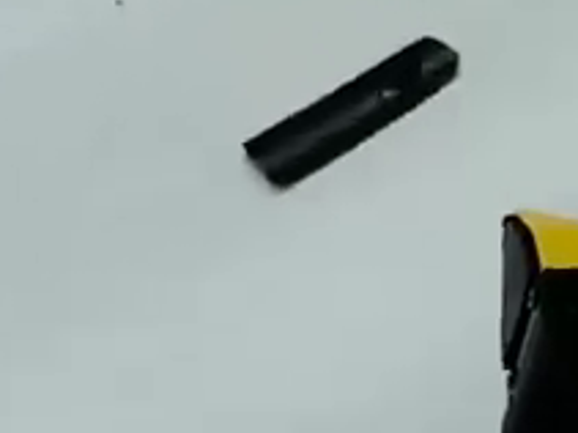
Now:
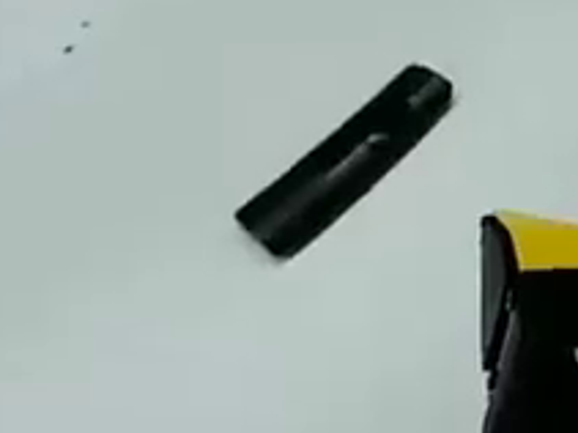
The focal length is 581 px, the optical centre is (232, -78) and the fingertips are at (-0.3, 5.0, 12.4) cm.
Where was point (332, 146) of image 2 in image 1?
[344, 95]
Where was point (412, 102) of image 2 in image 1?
[423, 67]
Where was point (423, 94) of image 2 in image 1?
[433, 62]
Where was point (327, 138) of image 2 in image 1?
[340, 87]
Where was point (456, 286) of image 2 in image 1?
[458, 253]
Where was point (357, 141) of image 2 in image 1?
[368, 93]
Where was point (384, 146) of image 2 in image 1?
[394, 100]
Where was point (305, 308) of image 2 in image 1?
[306, 242]
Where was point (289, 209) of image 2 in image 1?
[296, 146]
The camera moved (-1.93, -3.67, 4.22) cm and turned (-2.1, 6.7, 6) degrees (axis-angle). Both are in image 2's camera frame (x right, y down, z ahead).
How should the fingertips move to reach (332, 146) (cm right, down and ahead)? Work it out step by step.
In image 1: (344, 95)
Lens distortion: too large to triangulate
Depth by eye ≈ 31.4 cm
Right of the camera ≈ 5.7 cm
Down from the camera ≈ 12.9 cm
Offset = (right, down, depth) − fingertips = (5.7, 12.9, 31.4) − (-0.3, 5.0, 12.4) = (6.0, 7.9, 19.0) cm
Between the fingers? no
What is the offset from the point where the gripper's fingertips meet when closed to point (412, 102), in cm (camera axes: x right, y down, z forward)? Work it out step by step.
In image 1: (423, 67)
Lens distortion: large, but it has little effect on this depth
With the camera's turn undone = (423, 67) rotated by (2.1, -6.7, -6) degrees = (361, 24)
Parallax in y = 24 − 102 = -78 px
Pixels from centre = 24 − (-78) = 102 px
Depth = (focal length × move down − pixels from centre × move ahead) / parallax = (581 × (-3.67) − 102 × 4.22) / (-78) = (-2132.27 − 430.44) / (-78) = -2562.71 / (-78) = 32.9 cm
Right of the camera ≈ 10.8 cm
Down from the camera ≈ 10.9 cm
Offset = (right, down, depth) − fingertips = (10.8, 10.9, 32.9) − (-0.3, 5.0, 12.4) = (11.1, 5.9, 20.5) cm
Between the fingers? no
